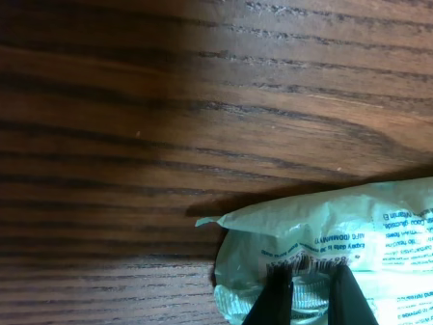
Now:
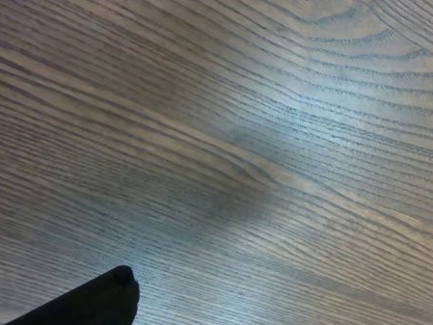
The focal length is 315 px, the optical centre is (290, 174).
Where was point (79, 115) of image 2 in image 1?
out of view
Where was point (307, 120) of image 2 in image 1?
out of view
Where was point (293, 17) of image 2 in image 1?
out of view
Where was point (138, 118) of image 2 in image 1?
out of view
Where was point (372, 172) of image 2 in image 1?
out of view
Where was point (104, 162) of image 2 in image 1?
out of view
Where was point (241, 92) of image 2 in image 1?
out of view
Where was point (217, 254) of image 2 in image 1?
out of view
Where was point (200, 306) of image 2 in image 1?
out of view
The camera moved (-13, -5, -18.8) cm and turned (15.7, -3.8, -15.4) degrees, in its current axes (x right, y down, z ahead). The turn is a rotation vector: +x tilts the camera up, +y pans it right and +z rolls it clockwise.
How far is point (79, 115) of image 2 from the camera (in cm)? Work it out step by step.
In image 1: out of view, so can't triangulate
Estimated depth: about 19.9 cm
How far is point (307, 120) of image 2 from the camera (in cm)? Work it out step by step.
In image 1: out of view, so can't triangulate
Estimated depth: about 22.7 cm
